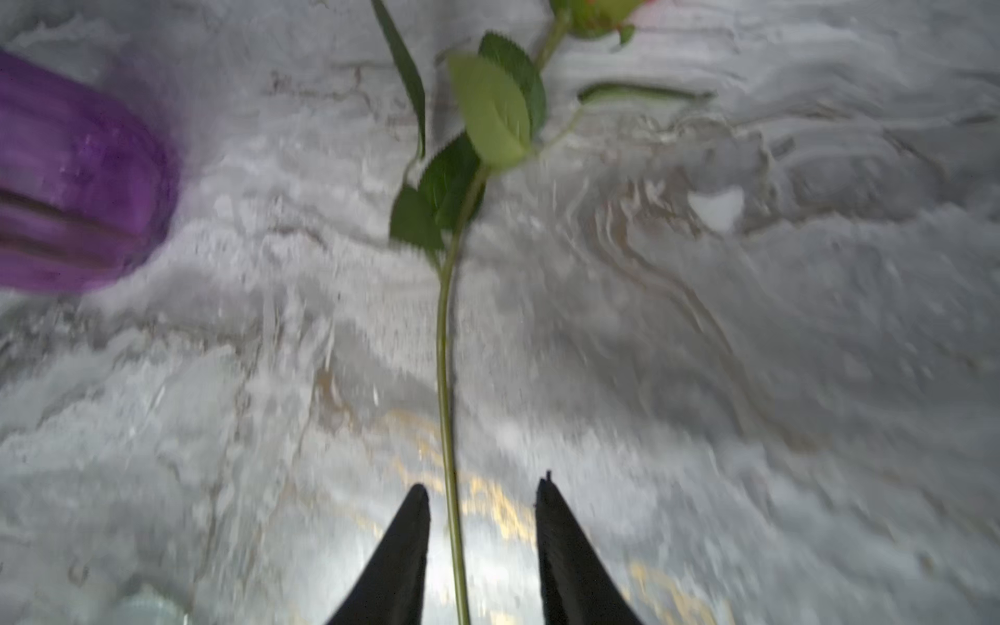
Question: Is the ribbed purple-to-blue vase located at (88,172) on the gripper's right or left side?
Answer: Left.

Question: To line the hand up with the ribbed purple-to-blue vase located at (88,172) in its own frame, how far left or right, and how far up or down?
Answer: 18.1cm to the left and 6.5cm up.

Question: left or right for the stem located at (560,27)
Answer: Right.

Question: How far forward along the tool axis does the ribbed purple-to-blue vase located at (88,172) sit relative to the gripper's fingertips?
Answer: 11.2cm.

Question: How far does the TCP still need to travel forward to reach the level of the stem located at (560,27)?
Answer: 14.0cm.

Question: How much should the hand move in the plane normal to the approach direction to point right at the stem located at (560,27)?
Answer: 4.0cm to the right and 12.2cm up.

